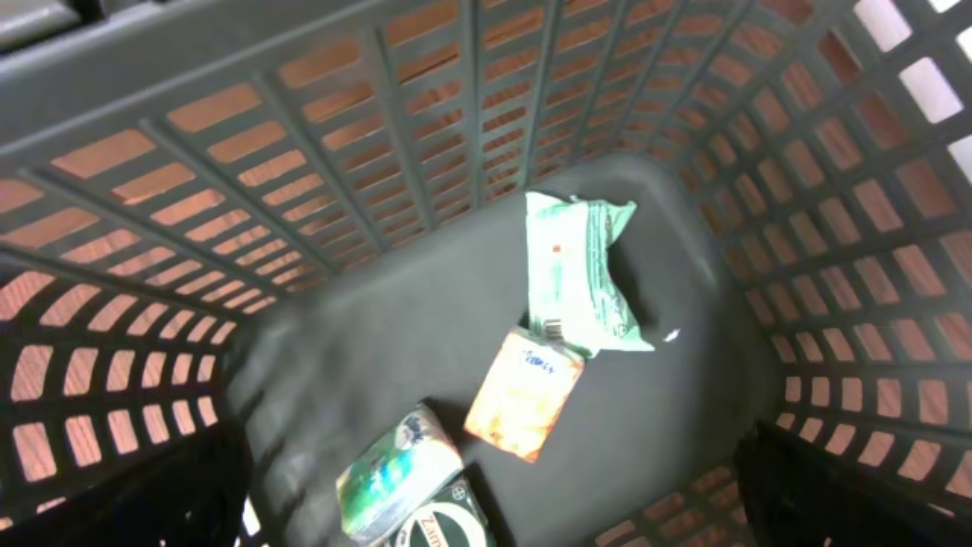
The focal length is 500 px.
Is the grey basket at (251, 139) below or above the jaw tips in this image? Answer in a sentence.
The grey basket at (251, 139) appears above the jaw tips in the image.
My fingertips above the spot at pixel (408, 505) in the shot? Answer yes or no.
Yes.
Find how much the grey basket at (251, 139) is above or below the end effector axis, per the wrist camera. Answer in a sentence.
The up/down move of the end effector in its own frame that lines it up with the grey basket at (251, 139) is 0.038 m up.
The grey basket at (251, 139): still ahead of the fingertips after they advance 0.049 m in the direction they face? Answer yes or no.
Yes
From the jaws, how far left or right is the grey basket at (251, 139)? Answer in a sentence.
The left/right gap between the gripper fingers and the grey basket at (251, 139) measures 0.085 m left.
